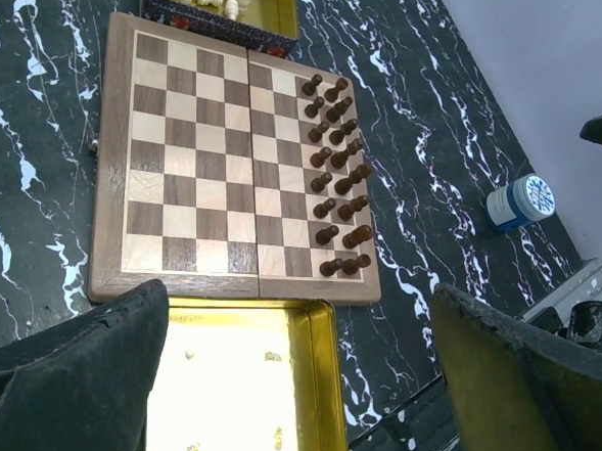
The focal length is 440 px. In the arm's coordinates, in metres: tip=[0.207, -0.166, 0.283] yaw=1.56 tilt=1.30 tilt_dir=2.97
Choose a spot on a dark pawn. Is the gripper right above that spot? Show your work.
Dark pawn: pixel (311, 85)
Spot straight below the gripper: (146, 364)
Error right in the image ≈ 0.136 m
Error up in the image ≈ 0.315 m
Image right, in the arm's axes = (cos(yaw), sin(yaw)) = (cos(1.56), sin(1.56)) = (0.011, 1.000)
Image up, in the arm's axes = (-sin(yaw), cos(yaw)) = (-1.000, 0.011)
Move = error right · image right + error up · image up = 0.136 · (0.011, 1.000) + 0.315 · (-1.000, 0.011) = (-0.314, 0.139) m
Goal = tip + move = (0.207, -0.166) + (-0.314, 0.139) = (-0.107, -0.027) m
Length of the move = √((-0.314)² + 0.139²) = 0.343 m
Lined up (within 0.02 m)? 0.343 ≥ 0.02, so no
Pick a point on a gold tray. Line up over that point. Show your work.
Gold tray: pixel (244, 405)
Spot straight below the gripper: (146, 364)
Error right in the image ≈ 0.088 m
Error up in the image ≈ -0.031 m
Image right, in the arm's axes = (cos(yaw), sin(yaw)) = (cos(1.56), sin(1.56)) = (0.011, 1.000)
Image up, in the arm's axes = (-sin(yaw), cos(yaw)) = (-1.000, 0.011)
Move = error right · image right + error up · image up = 0.088 · (0.011, 1.000) + (-0.031) · (-1.000, 0.011) = (0.032, 0.088) m
Goal = tip + move = (0.207, -0.166) + (0.032, 0.088) = (0.239, -0.078) m
Length of the move = √(0.032² + 0.088²) = 0.094 m
Lined up before the move (within 0.02 m)? 0.094 ≥ 0.02, so no
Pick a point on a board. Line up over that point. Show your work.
Board: pixel (205, 223)
Spot straight below the gripper: (146, 364)
Error right in the image ≈ 0.033 m
Error up in the image ≈ 0.125 m
Image right, in the arm's axes = (cos(yaw), sin(yaw)) = (cos(1.56), sin(1.56)) = (0.011, 1.000)
Image up, in the arm's axes = (-sin(yaw), cos(yaw)) = (-1.000, 0.011)
Move = error right · image right + error up · image up = 0.033 · (0.011, 1.000) + 0.125 · (-1.000, 0.011) = (-0.125, 0.034) m
Goal = tip + move = (0.207, -0.166) + (-0.125, 0.034) = (0.082, -0.132) m
Length of the move = √((-0.125)² + 0.034²) = 0.130 m
Lined up before the move (within 0.02 m)? 0.130 ≥ 0.02, so no
